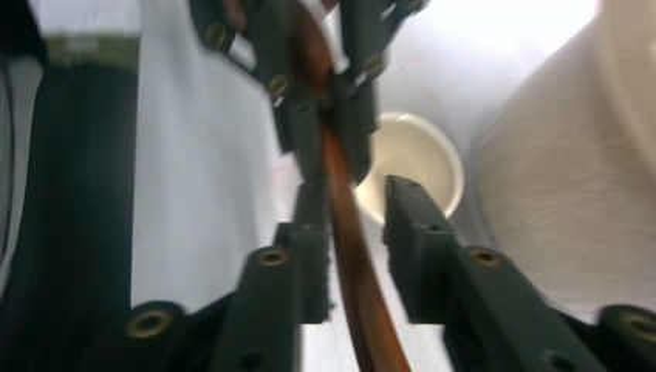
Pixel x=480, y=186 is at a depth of 22.8 cm.
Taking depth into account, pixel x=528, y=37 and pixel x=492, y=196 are 20.9 cm apart.
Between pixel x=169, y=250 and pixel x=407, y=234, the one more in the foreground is pixel x=407, y=234.
